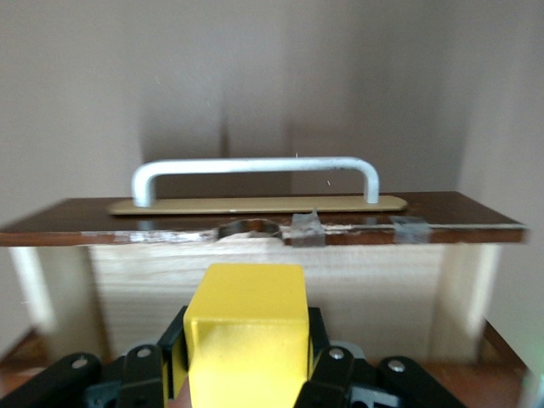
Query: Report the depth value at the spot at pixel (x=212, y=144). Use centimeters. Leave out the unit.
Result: 36.6
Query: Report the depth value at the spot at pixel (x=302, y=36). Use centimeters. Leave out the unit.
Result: 32.8
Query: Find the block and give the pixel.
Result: (x=246, y=335)
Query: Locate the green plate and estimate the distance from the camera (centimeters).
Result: not in this picture
